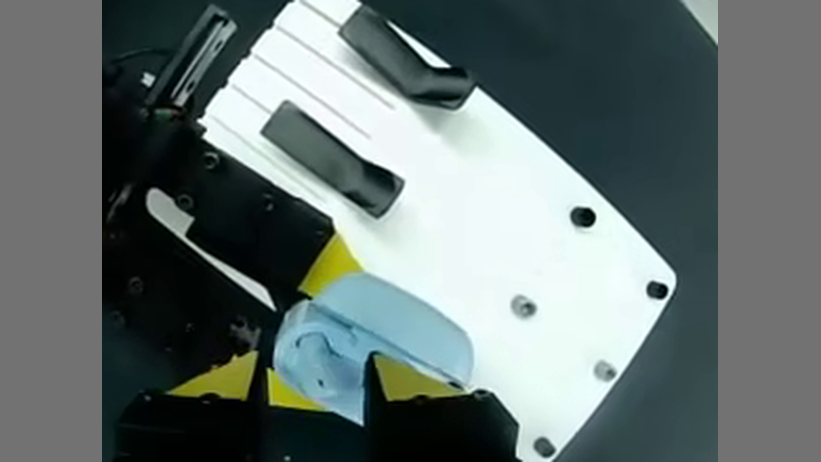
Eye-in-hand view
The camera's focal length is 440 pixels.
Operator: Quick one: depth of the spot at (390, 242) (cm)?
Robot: ~22.8 centimetres.
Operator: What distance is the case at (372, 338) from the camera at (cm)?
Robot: ~11.9 centimetres.
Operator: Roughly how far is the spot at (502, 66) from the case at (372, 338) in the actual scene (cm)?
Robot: ~18.4 centimetres.
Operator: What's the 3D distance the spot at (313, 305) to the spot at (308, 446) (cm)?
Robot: ~16.9 centimetres.
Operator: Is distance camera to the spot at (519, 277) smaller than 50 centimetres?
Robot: Yes.
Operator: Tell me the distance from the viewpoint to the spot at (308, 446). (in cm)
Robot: ~24.0 centimetres.
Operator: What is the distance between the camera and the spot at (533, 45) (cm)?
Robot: ~24.2 centimetres.
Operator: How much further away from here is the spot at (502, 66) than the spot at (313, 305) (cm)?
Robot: ~12.4 centimetres.
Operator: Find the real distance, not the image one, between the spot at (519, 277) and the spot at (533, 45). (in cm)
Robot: ~13.5 centimetres.
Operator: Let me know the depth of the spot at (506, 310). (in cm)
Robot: ~24.2 centimetres.
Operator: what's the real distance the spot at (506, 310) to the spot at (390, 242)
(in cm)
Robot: ~7.6 centimetres.
